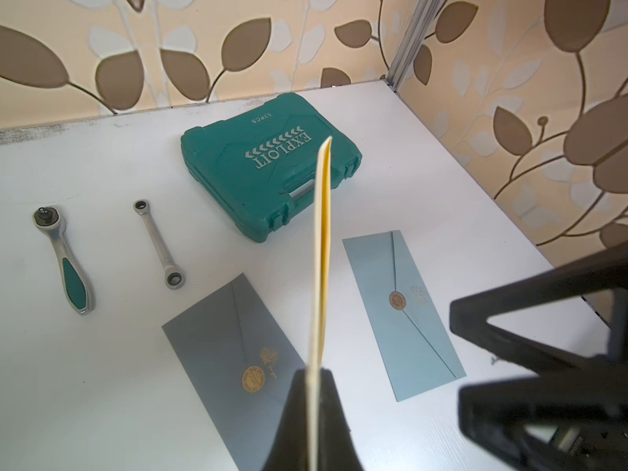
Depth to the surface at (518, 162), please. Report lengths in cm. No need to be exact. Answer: 57cm
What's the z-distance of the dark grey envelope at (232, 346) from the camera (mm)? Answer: 314mm
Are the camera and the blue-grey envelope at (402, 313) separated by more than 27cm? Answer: yes
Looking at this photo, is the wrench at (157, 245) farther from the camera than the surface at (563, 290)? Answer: yes
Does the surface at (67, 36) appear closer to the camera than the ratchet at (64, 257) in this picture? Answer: no
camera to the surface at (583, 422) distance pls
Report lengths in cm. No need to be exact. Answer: 8cm
